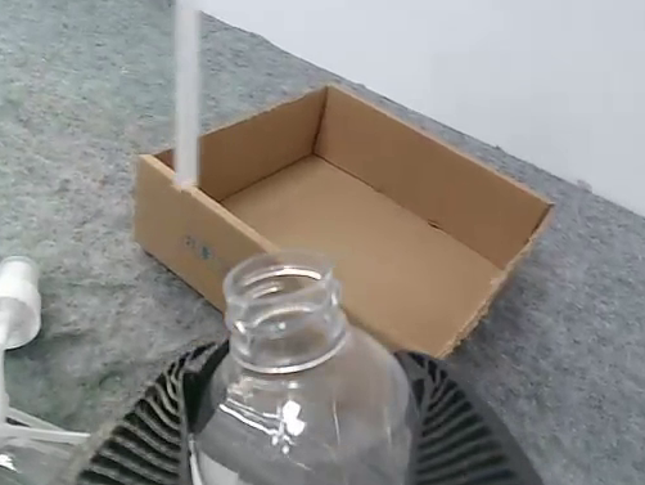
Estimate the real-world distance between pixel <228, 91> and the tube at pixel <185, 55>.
0.051 m
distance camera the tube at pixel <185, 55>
0.457 m
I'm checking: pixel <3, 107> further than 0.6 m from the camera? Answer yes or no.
No
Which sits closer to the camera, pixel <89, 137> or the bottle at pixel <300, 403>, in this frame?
The bottle at pixel <300, 403>
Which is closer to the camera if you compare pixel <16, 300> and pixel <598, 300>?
Pixel <16, 300>
